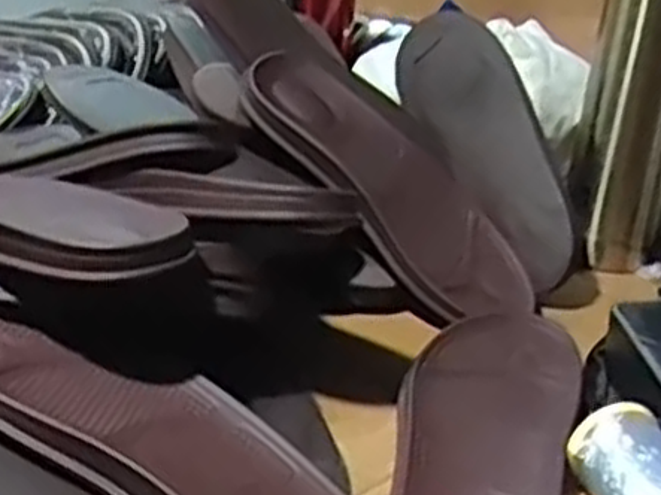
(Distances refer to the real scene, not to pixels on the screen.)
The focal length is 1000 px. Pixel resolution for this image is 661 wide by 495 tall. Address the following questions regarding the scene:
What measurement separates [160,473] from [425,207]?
1.171 ft

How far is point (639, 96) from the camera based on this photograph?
751 millimetres

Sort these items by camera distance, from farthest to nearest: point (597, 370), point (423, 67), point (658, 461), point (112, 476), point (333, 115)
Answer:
point (423, 67) → point (333, 115) → point (597, 370) → point (658, 461) → point (112, 476)

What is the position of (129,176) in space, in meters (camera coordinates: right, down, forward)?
(-0.112, -0.040, 0.560)

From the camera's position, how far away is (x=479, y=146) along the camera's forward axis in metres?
0.773

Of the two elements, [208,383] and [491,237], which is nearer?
[208,383]

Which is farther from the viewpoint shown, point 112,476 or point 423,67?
point 423,67

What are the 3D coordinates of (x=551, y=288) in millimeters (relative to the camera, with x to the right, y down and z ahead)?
(158, 29, 715)

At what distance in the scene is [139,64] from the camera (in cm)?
92.4

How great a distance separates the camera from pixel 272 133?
711 mm

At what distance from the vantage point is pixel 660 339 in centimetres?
58.1

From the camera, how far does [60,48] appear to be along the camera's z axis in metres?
0.899

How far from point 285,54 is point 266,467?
0.361 m

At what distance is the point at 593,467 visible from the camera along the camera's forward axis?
50.4 centimetres

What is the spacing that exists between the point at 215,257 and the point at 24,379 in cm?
11.8

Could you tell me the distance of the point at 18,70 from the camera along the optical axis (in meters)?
0.882

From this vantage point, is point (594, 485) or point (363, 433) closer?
point (594, 485)

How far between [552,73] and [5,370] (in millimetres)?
494

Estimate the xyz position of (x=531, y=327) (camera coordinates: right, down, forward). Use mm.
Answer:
(131, 52, 652)

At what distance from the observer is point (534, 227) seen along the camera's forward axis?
0.728 metres

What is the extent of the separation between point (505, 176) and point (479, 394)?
9.34 inches

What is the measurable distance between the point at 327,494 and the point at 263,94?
1.094 ft

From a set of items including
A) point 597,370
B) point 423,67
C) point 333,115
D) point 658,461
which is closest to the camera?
point 658,461
